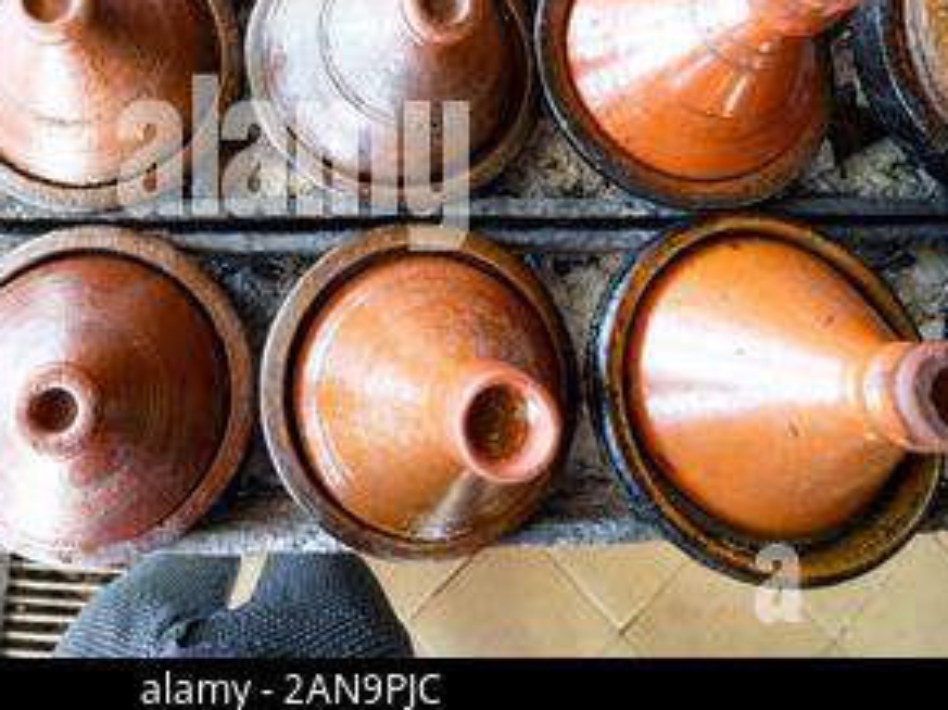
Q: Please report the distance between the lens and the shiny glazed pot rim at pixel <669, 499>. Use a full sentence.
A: The shiny glazed pot rim at pixel <669, 499> is at a depth of 97.5 cm.
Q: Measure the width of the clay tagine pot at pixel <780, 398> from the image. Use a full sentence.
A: The clay tagine pot at pixel <780, 398> is approximately 26.0 cm in width.
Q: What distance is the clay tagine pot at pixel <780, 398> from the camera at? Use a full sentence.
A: The estimated depth of the clay tagine pot at pixel <780, 398> from the camera is 89.4 cm.
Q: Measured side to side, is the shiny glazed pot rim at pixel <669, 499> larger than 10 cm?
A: Yes.
